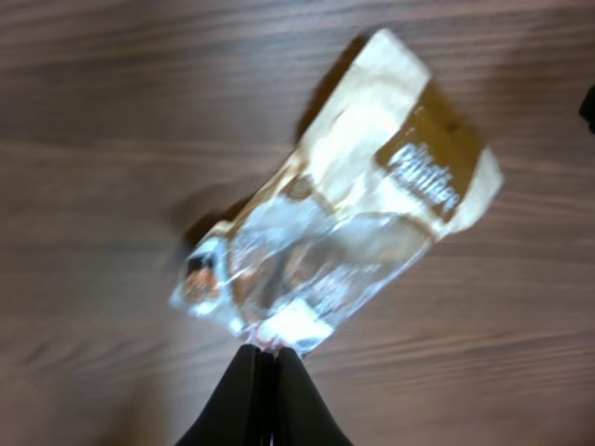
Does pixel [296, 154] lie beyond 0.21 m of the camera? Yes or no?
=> yes
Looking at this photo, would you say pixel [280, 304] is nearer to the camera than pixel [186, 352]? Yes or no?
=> yes
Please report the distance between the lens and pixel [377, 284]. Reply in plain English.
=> In this image, the depth of pixel [377, 284] is roughly 0.293 m.
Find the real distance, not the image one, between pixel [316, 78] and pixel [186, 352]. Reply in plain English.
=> The segment joining pixel [316, 78] and pixel [186, 352] has a length of 0.237 m.
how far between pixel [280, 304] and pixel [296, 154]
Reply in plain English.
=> From pixel [280, 304] to pixel [296, 154] it is 0.101 m.
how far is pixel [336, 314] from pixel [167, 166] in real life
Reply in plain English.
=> Between pixel [167, 166] and pixel [336, 314], the distance is 0.156 m.
